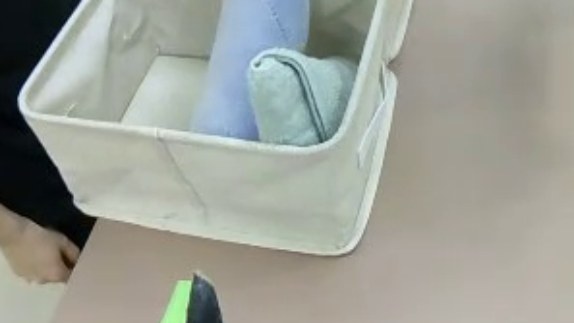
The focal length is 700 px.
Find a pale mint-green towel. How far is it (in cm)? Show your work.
Position in the image: (298, 93)
Edges: (290, 144), (305, 54)
Size in the image = sqrt((305 - 290)**2 + (144 - 54)**2) = 91 px
True size ~ 6.8 cm
Depth = focal length * true size / size in the image = 700 * 6.8 / 91 = 52.3 cm
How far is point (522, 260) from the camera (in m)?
0.56
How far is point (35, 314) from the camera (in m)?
1.49
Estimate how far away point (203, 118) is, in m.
0.55
